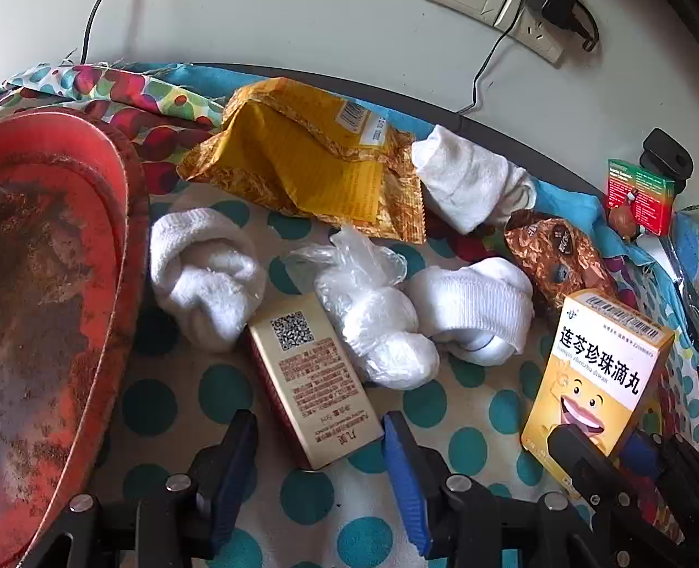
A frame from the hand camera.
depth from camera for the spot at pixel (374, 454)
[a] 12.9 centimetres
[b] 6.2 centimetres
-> a
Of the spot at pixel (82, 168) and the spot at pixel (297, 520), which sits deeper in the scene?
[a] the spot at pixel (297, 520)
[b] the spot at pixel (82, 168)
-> b
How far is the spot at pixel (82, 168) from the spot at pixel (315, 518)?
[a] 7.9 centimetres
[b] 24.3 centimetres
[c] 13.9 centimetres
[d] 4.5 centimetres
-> b
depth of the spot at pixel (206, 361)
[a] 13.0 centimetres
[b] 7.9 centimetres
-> a
